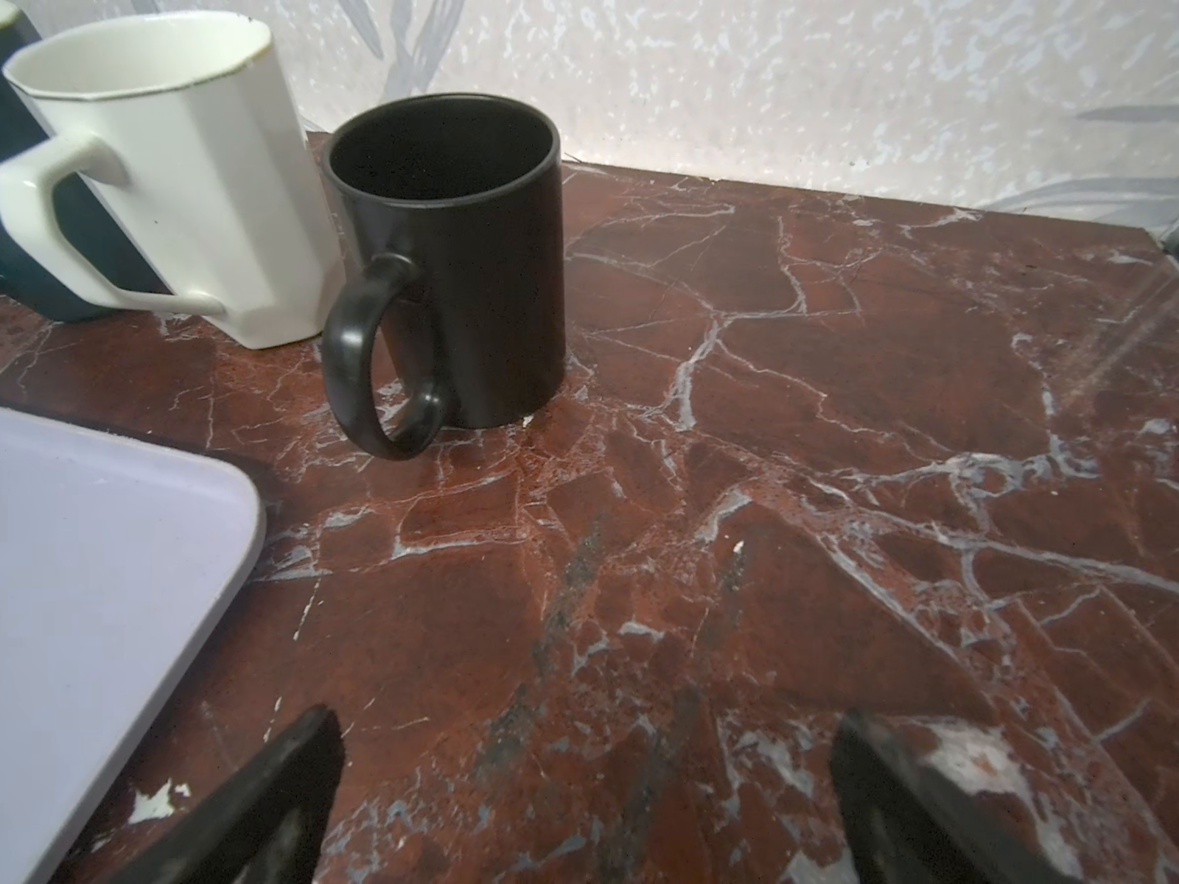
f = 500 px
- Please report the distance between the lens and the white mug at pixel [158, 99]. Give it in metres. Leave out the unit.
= 0.162
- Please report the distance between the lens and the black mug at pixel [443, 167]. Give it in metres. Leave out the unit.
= 0.206
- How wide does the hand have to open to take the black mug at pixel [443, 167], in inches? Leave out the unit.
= 2.9
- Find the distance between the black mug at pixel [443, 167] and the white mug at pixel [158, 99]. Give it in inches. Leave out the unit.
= 3.6
